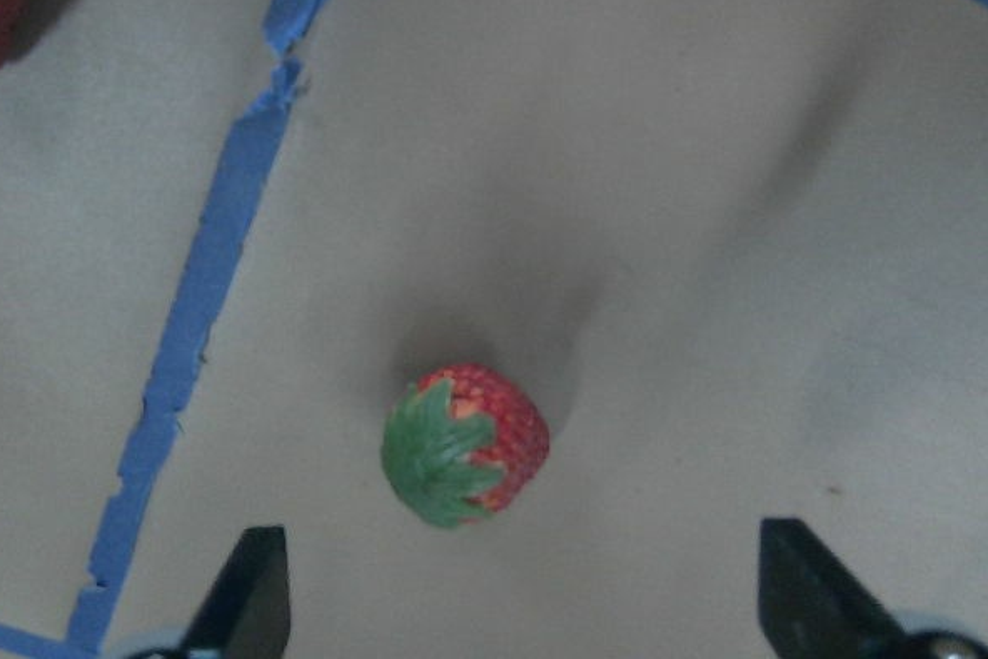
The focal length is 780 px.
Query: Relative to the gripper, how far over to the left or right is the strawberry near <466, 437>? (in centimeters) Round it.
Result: left 1 centimeter
